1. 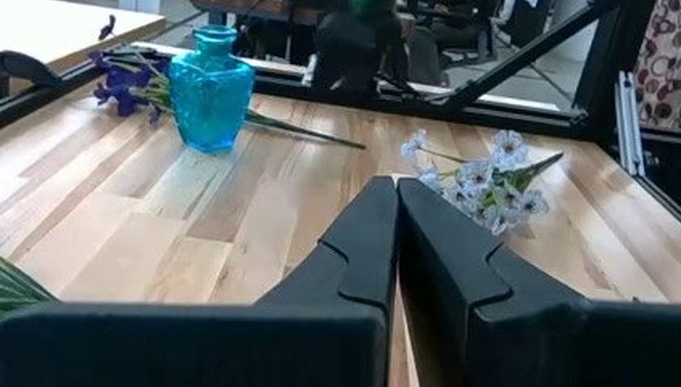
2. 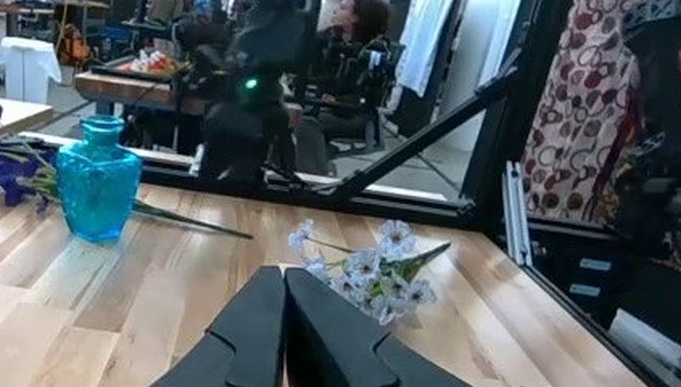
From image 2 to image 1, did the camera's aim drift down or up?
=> Down.
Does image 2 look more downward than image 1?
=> No.
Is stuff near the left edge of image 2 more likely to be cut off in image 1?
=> No.
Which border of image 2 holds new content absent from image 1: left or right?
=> Right.
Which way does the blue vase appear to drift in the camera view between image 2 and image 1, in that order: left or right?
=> Right.
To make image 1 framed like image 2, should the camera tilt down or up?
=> Up.
